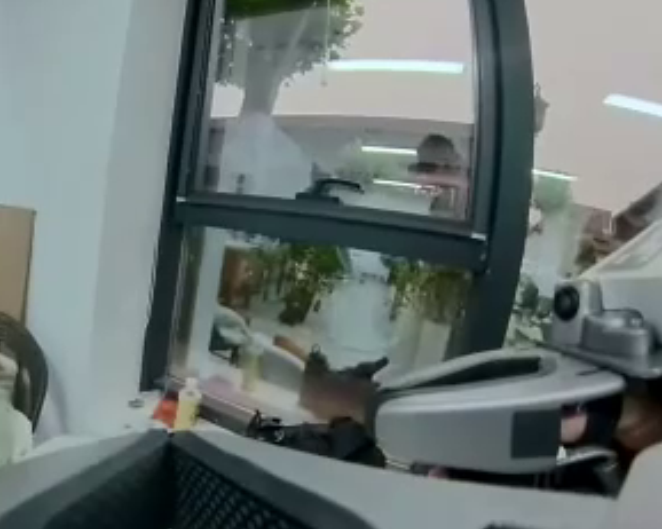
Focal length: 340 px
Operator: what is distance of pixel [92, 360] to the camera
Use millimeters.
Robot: about 780 millimeters
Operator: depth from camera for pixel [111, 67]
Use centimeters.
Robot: about 71.1 centimeters
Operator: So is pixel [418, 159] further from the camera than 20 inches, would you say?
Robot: yes
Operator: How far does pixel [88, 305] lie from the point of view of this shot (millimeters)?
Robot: about 757 millimeters
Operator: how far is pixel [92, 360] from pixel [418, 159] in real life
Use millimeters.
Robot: about 1032 millimeters
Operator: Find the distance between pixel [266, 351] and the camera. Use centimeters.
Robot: about 110.1 centimeters
